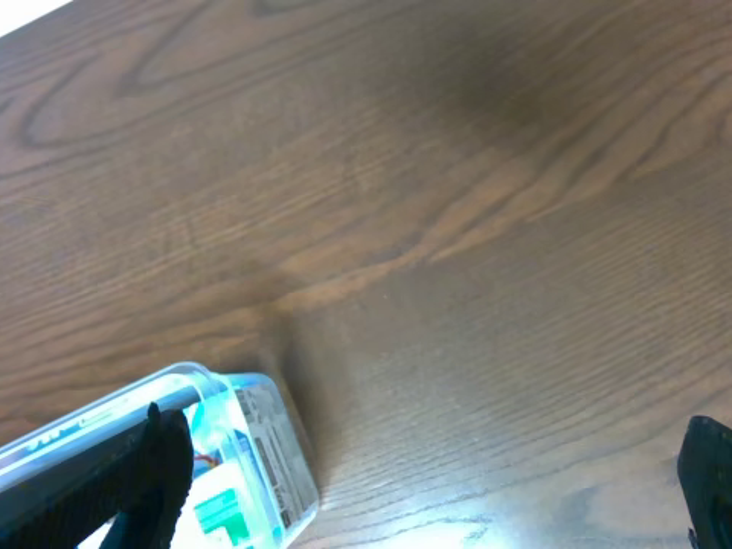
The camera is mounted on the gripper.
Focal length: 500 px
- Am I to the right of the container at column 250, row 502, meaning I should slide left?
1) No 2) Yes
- 2) Yes
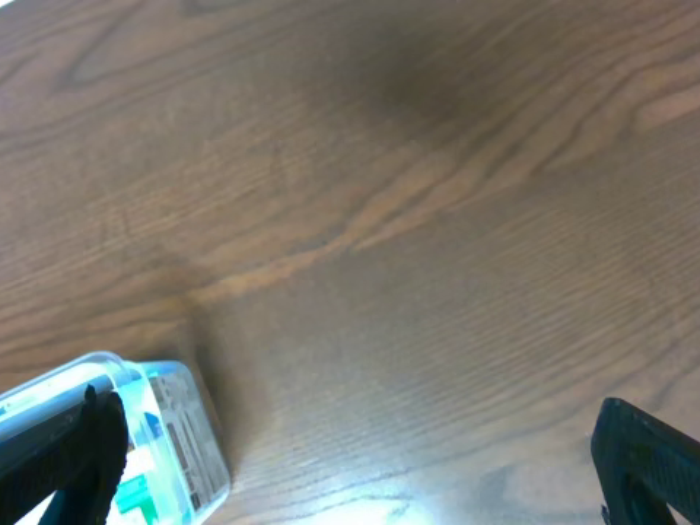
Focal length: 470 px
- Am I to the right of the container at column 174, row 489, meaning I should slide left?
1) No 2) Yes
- 2) Yes
